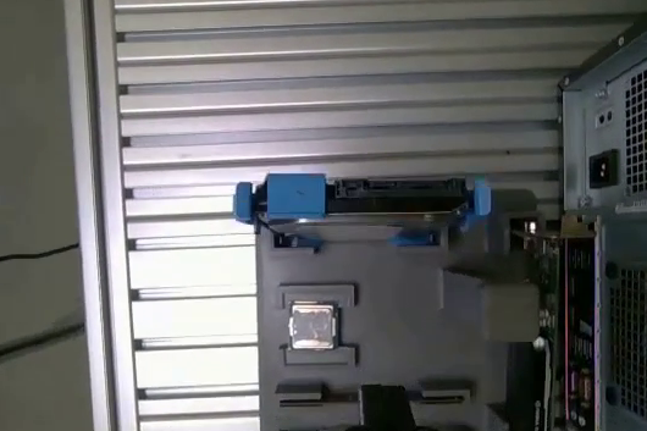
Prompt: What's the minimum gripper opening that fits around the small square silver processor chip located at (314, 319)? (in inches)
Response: My estimate is 1.4 inches.

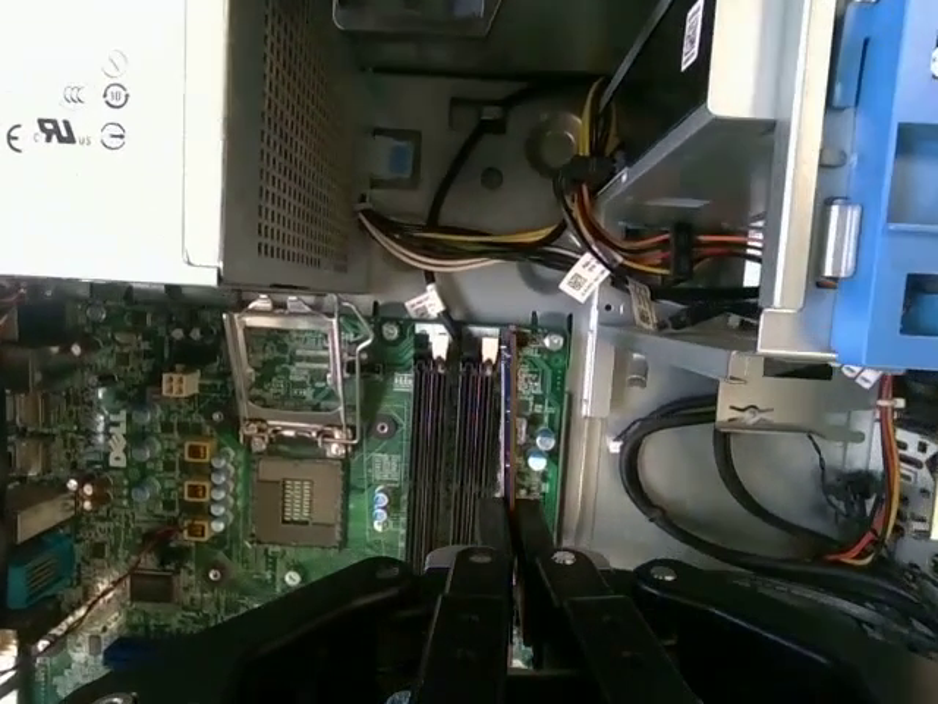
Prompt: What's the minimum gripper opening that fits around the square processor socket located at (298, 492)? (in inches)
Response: My estimate is 1.6 inches.

